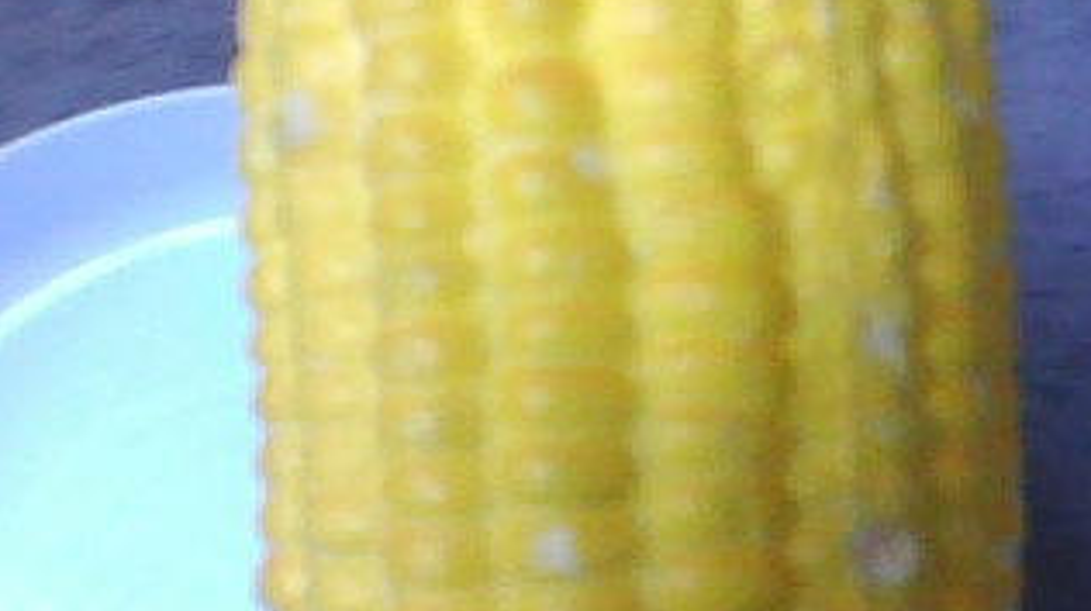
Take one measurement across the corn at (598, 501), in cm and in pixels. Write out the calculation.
Real size: about 4.4 cm
Edge pixels: (266, 522), (1021, 476)
Size in pixels = sqrt((1021 - 266)^2 + (522 - 476)^2) = 756 px
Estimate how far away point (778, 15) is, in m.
0.089
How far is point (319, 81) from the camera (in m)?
0.092
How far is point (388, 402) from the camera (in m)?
0.089
